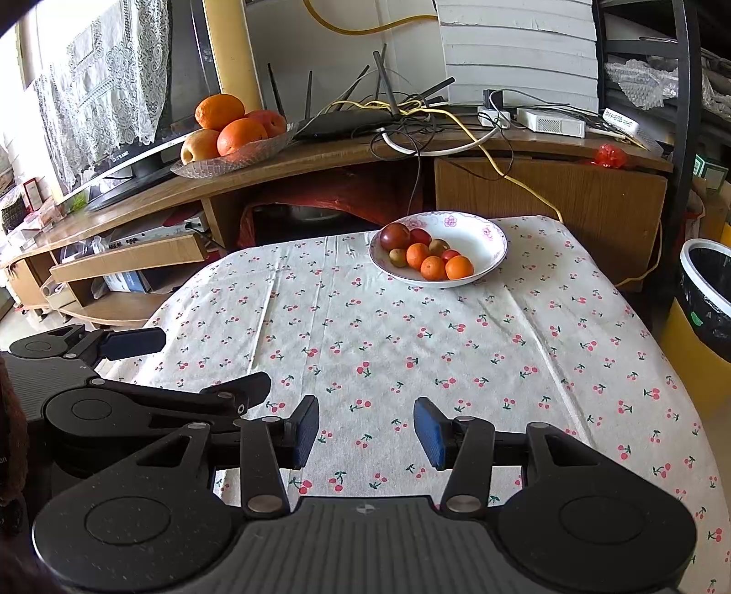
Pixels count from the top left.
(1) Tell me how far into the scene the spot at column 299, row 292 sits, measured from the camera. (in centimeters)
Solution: approx. 44.1 centimeters
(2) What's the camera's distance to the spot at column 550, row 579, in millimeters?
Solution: approx. 34 millimeters
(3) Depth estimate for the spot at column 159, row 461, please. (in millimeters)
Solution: approx. 67 millimeters
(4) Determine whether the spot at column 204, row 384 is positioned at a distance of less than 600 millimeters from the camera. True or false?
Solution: true
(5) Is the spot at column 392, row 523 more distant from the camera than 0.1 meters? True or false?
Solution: false
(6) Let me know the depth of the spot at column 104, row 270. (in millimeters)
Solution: approx. 641 millimeters
